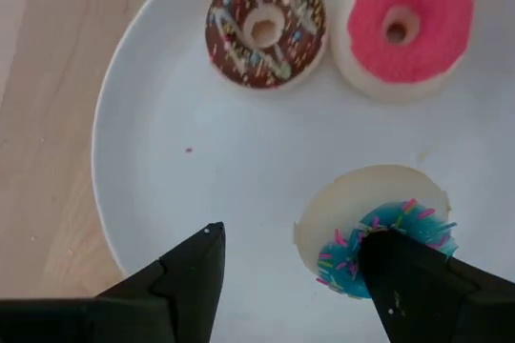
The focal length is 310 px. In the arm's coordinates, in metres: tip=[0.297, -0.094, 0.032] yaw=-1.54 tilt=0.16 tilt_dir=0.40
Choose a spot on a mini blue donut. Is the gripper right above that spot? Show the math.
Mini blue donut: at (404, 217)
Where the gripper would land: (286, 199)
Gap right in the picture ≈ 0.033 m
Gap up in the picture ≈ 0.009 m (as if seen from straight overhead; perspective puts the point's pixel below the landing spot)
Picture right, in the arm's axes = (cos(yaw), sin(yaw)) = (cos(-1.54), sin(-1.54)) = (0.031, -1.000)
Picture up, in the arm's axes = (-sin(yaw), cos(yaw)) = (1.000, 0.031)
Move = gap right × picture right + gap up × picture up = 0.033 × (0.031, -1.000) + 0.009 × (1.000, 0.031) = (0.010, -0.033) m
Target = tip + move = (0.297, -0.094) + (0.010, -0.033) = (0.307, -0.127) m
Distance to move = √(0.010² + (-0.033)²) = 0.034 m
Lined up (within 0.02 m)? 0.034 ≥ 0.02, so no
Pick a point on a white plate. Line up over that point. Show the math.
White plate: at (275, 142)
Where the gripper would land: (286, 199)
Gap right in the picture ≈ -0.005 m
Gap up in the picture ≈ 0.026 m
Picture right, in the arm's axes = (cos(yaw), sin(yaw)) = (cos(-1.54), sin(-1.54)) = (0.031, -1.000)
Picture up, in the arm's axes = (-sin(yaw), cos(yaw)) = (1.000, 0.031)
Move = gap right × picture right + gap up × picture up = -0.005 × (0.031, -1.000) + 0.026 × (1.000, 0.031) = (0.026, 0.006) m
Target = tip + move = (0.297, -0.094) + (0.026, 0.006) = (0.323, -0.088) m
Distance to move = √(0.026² + 0.006²) = 0.027 m
Lined up before moving (within 0.02 m)? 0.027 ≥ 0.02, so no
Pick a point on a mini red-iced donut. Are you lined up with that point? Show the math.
Mini red-iced donut: at (401, 39)
Where the gripper would land: (286, 199)
Gap right in the picture ≈ 0.041 m
Gap up in the picture ≈ 0.067 m
Picture right, in the arm's axes = (cos(yaw), sin(yaw)) = (cos(-1.54), sin(-1.54)) = (0.031, -1.000)
Picture up, in the arm's axes = (-sin(yaw), cos(yaw)) = (1.000, 0.031)
Move = gap right × picture right + gap up × picture up = 0.041 × (0.031, -1.000) + 0.067 × (1.000, 0.031) = (0.068, -0.039) m
Target = tip + move = (0.297, -0.094) + (0.068, -0.039) = (0.365, -0.133) m
Distance to move = √(0.068² + (-0.039)²) = 0.078 m
Lined up (within 0.02 m)? 0.078 ≥ 0.02, so no
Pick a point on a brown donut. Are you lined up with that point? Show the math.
Brown donut: at (260, 63)
Where the gripper would land: (286, 199)
Gap right in the picture ≈ -0.011 m
Gap up in the picture ≈ 0.058 m
Picture right, in the arm's axes = (cos(yaw), sin(yaw)) = (cos(-1.54), sin(-1.54)) = (0.031, -1.000)
Picture up, in the arm's axes = (-sin(yaw), cos(yaw)) = (1.000, 0.031)
Move = gap right × picture right + gap up × picture up = -0.011 × (0.031, -1.000) + 0.058 × (1.000, 0.031) = (0.058, 0.013) m
Target = tip + move = (0.297, -0.094) + (0.058, 0.013) = (0.355, -0.081) m
Distance to move = √(0.058² + 0.013²) = 0.059 m
Lined up (within 0.02 m)? 0.059 ≥ 0.02, so no
